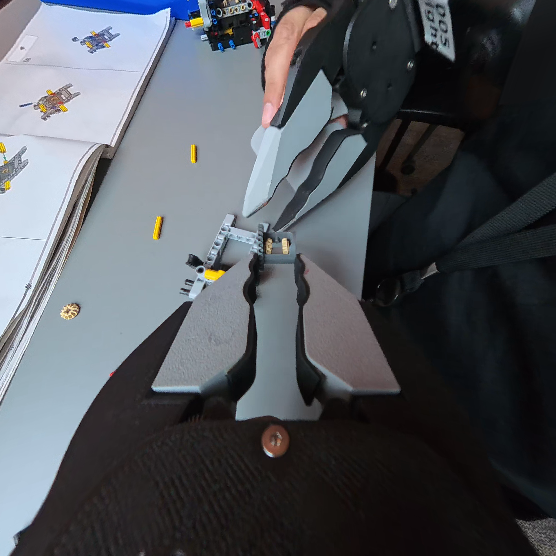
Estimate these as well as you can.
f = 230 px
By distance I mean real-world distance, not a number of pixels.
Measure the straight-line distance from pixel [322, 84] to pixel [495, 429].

About 24.3 cm.

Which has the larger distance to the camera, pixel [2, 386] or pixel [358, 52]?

Pixel [2, 386].

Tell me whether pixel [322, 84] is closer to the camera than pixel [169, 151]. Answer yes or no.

Yes.

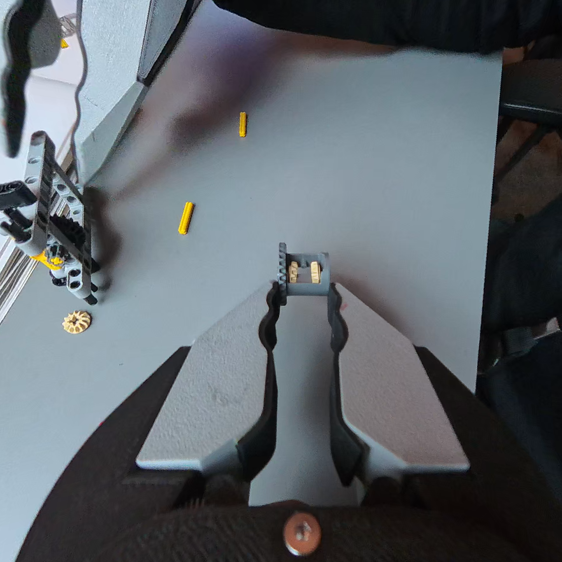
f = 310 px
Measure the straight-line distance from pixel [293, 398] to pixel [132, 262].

About 12.3 cm.

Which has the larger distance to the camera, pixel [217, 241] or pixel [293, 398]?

Pixel [217, 241].

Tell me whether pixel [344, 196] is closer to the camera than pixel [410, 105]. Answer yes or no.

Yes.

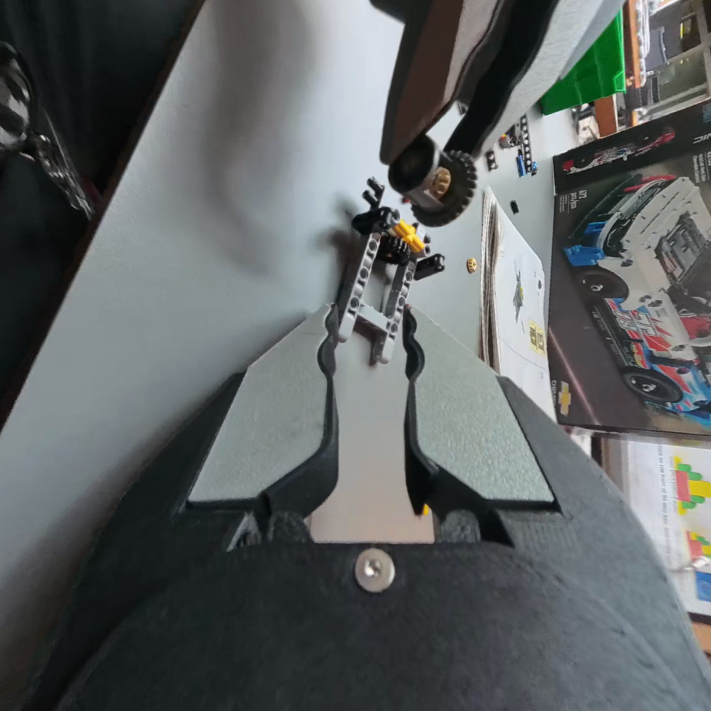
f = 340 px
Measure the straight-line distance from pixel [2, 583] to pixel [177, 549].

About 6.3 cm.

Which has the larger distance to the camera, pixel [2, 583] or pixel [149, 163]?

Pixel [149, 163].

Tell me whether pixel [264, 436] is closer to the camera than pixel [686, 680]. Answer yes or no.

No.

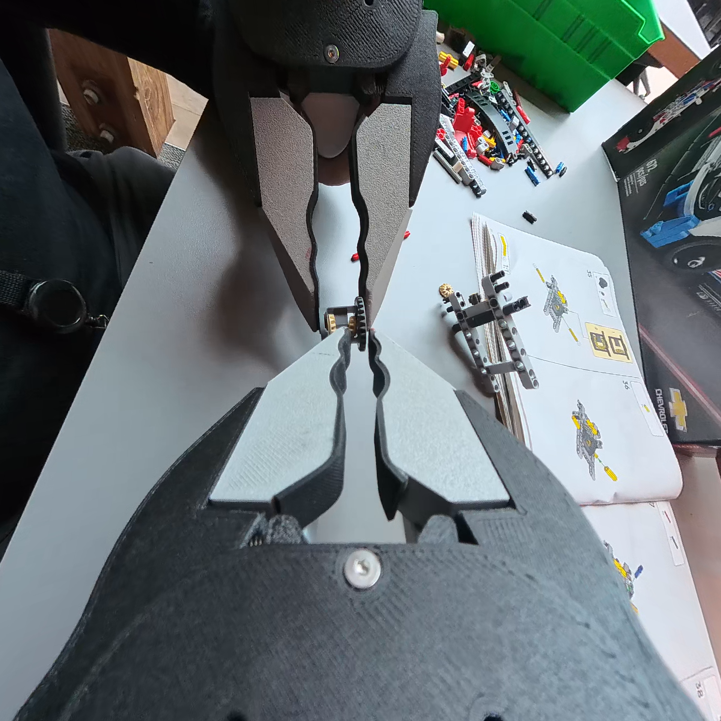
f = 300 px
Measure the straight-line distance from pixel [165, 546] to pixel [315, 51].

About 16.9 cm.

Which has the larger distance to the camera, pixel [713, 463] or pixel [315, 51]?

Pixel [713, 463].

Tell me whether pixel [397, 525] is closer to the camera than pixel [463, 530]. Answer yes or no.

No.

